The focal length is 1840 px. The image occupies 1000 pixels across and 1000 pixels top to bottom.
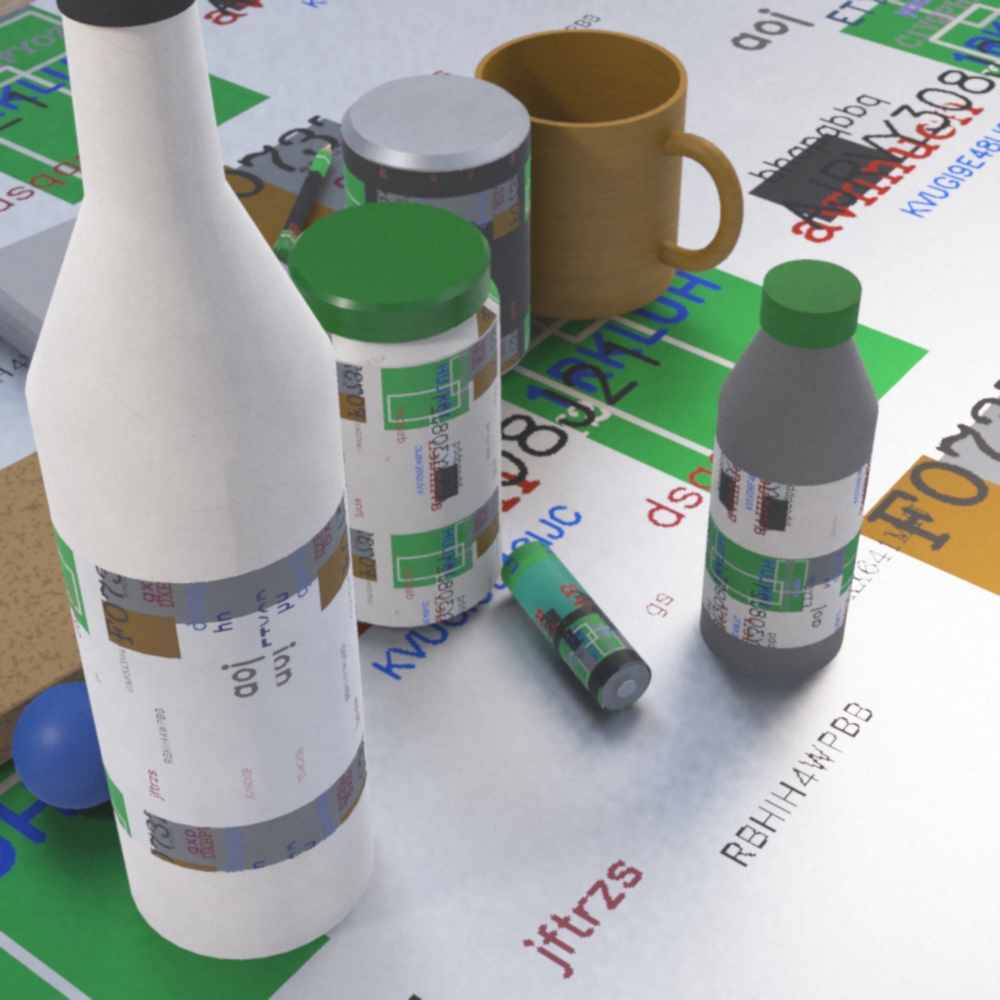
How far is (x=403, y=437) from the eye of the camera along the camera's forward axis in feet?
1.940

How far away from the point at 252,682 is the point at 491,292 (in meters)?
0.181

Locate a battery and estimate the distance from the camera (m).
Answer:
[576, 626], 0.624 m

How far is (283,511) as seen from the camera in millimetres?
447

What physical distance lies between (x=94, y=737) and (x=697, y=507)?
0.252 meters

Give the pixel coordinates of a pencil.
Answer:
(302, 204)

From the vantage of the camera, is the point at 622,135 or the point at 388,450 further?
the point at 622,135

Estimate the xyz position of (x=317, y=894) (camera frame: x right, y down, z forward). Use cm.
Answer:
(-5.3, 11.5, 53.8)

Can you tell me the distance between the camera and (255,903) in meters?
0.528

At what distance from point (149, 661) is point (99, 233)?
0.375 ft

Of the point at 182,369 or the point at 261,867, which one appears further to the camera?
the point at 261,867

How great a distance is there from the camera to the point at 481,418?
0.605 m

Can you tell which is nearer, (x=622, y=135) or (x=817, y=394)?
(x=817, y=394)

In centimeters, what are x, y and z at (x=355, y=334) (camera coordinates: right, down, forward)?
(-4.5, -5.1, 57.1)

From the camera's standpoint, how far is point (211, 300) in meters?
0.418

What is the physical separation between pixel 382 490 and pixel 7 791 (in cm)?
15.5

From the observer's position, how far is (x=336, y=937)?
550mm

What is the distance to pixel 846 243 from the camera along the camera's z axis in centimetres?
84.8

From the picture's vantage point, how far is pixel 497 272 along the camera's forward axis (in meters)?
0.730
